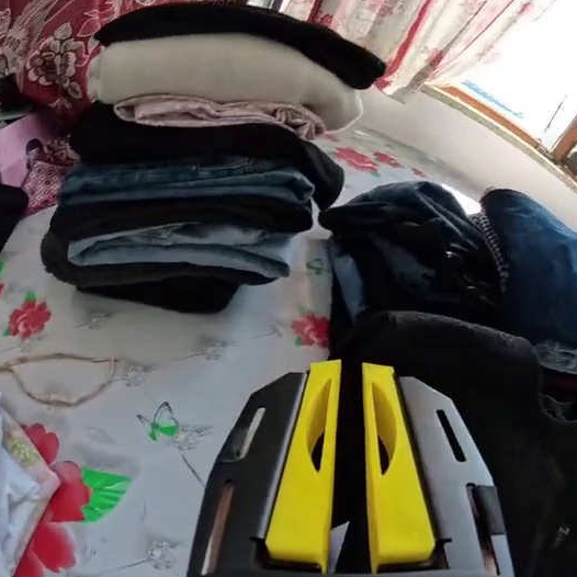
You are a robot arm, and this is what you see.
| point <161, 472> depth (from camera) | 32.0 cm |
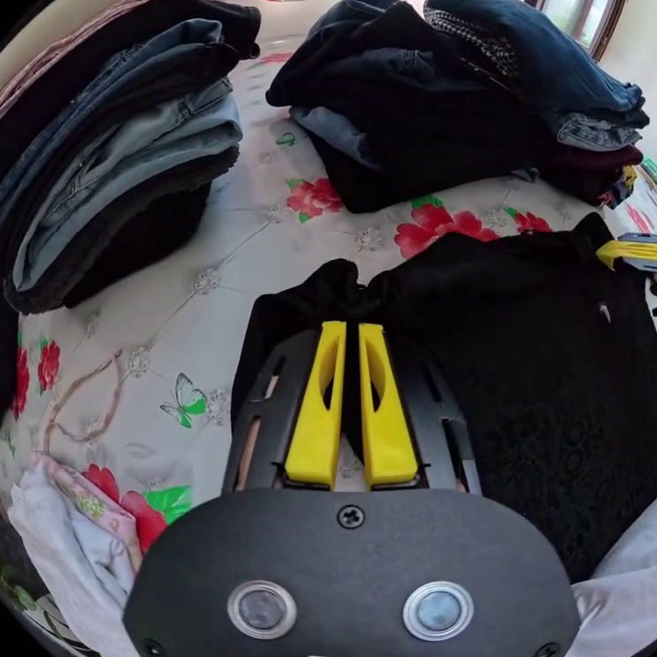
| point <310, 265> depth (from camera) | 26.7 cm |
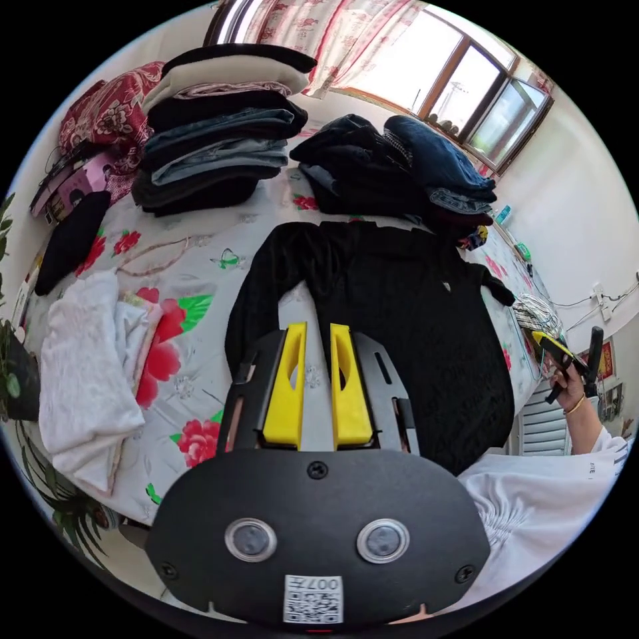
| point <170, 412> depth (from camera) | 20.1 cm |
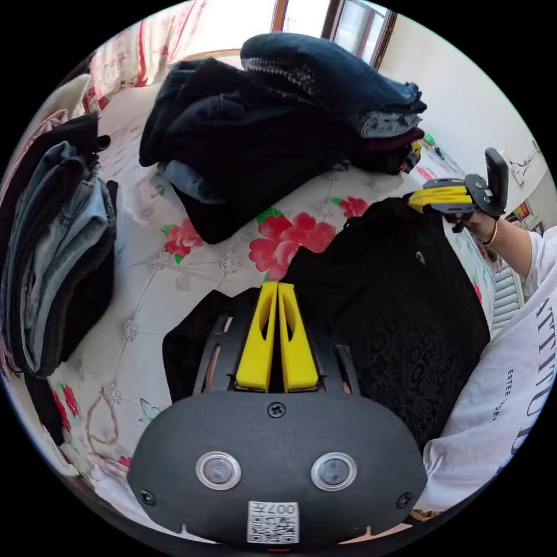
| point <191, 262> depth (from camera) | 22.9 cm |
